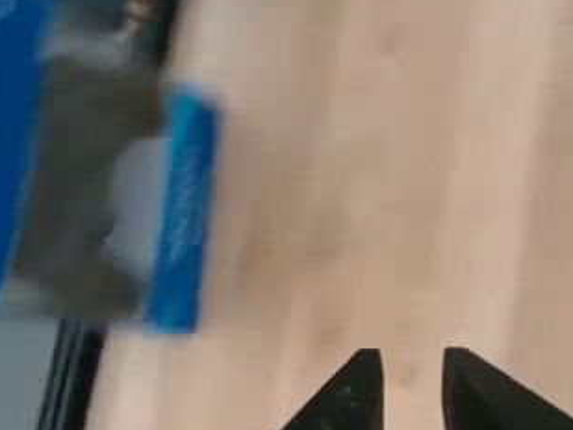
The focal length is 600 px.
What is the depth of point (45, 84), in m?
0.324
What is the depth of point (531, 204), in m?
0.326
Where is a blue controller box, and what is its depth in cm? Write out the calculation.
Pixel: (30, 210)
Edges: (15, 309), (53, 4)
Span in the image = √((53 − 15)² + (309 − 4)²) = 307 px
Actual span ≈ 16.6 cm
Depth = focal length × actual span ÷ span in the image = 600 × 16.6 ÷ 307 = 32.4 cm
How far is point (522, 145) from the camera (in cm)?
33.4
